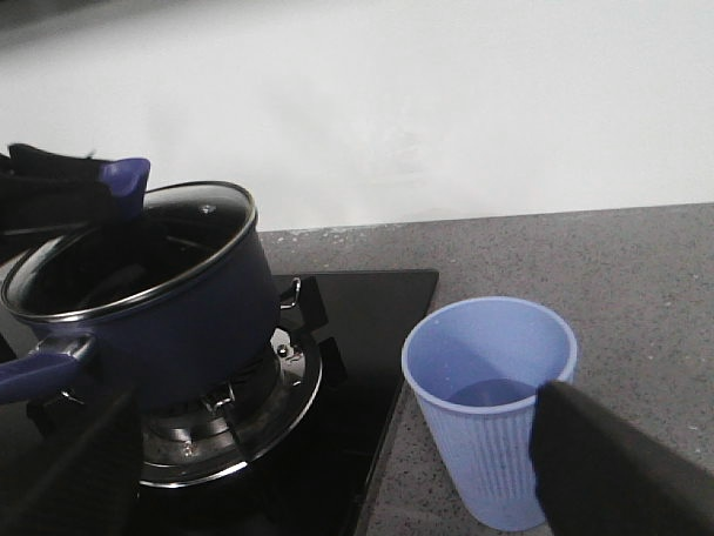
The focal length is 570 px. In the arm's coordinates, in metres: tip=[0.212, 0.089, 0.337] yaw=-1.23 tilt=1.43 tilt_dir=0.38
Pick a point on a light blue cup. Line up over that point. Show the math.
Light blue cup: at (477, 357)
Where the gripper would land: below the picture
Gap right in the picture ~ 0.041 m
Gap up in the picture ~ 0.166 m
Picture right, in the arm's axes = (cos(yaw), sin(yaw)) = (cos(-1.23), sin(-1.23)) = (0.334, -0.942)
Picture up, in the arm's axes = (-sin(yaw), cos(yaw)) = (0.942, 0.334)
Move = gap right * picture right + gap up * picture up = 0.041 * (0.334, -0.942) + 0.166 * (0.942, 0.334) = (0.170, 0.017) m
New position = tip + move = (0.212, 0.089) + (0.170, 0.017) = (0.382, 0.106) m
Distance to move = sqrt(0.170**2 + 0.017**2) = 0.171 m
Lined up already (within 0.02 m)? 0.171 >= 0.02, so no
